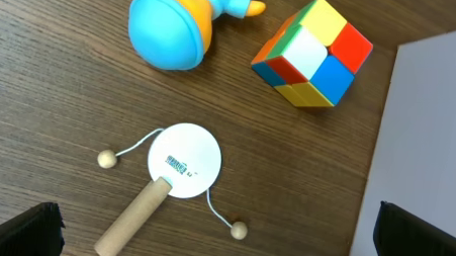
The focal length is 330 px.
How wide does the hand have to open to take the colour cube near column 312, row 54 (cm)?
6.1 centimetres

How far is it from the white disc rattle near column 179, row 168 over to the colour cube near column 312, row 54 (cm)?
11.3 centimetres

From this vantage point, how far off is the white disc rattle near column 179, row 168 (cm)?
21.9 centimetres

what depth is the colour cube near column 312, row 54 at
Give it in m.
0.202 metres

